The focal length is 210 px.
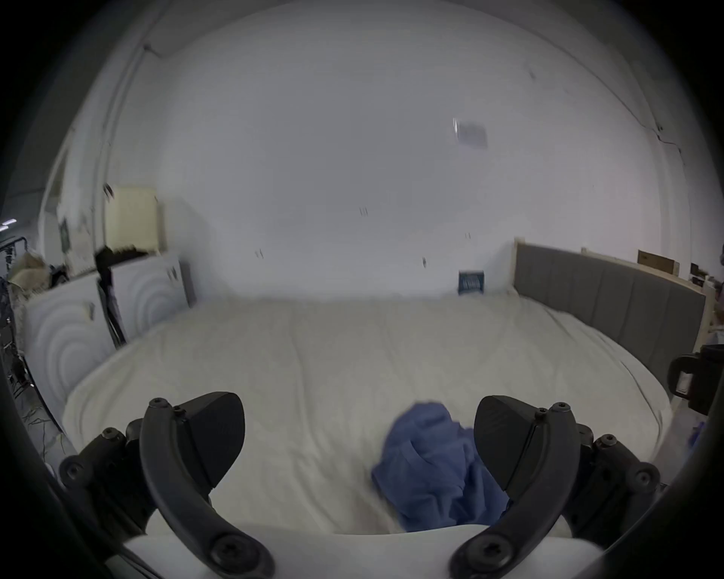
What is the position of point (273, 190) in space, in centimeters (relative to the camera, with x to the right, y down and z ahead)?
(-51.0, -57.8, 108.7)

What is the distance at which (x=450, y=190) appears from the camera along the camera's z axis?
1.072 meters

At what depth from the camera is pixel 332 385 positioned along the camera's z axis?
48.2 centimetres

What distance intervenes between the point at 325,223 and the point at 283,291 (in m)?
0.482

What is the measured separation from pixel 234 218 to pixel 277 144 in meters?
0.521

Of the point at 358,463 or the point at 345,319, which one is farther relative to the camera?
the point at 345,319

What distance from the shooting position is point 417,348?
2.059 feet

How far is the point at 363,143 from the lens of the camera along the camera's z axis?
1.006 m

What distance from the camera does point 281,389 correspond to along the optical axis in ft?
1.504

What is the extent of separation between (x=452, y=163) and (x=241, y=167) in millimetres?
1255

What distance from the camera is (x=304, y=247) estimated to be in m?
1.178

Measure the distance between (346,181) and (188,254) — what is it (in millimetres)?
1214

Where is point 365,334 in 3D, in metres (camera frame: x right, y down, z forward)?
(0.012, 0.151, 0.734)

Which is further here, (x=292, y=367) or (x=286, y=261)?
(x=286, y=261)

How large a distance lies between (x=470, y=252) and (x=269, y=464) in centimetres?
131.5

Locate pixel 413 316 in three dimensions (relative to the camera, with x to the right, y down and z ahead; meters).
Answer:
(0.211, 0.107, 0.870)

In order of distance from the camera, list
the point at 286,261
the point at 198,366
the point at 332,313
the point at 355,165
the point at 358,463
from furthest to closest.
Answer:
the point at 286,261 > the point at 355,165 > the point at 332,313 > the point at 198,366 > the point at 358,463

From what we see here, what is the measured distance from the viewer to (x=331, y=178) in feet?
3.506

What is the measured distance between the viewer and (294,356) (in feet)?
1.966

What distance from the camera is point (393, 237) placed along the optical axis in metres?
1.157

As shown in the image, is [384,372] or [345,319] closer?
[384,372]

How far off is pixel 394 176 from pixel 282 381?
1.098 meters

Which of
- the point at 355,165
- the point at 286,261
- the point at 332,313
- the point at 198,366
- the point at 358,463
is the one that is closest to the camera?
the point at 358,463
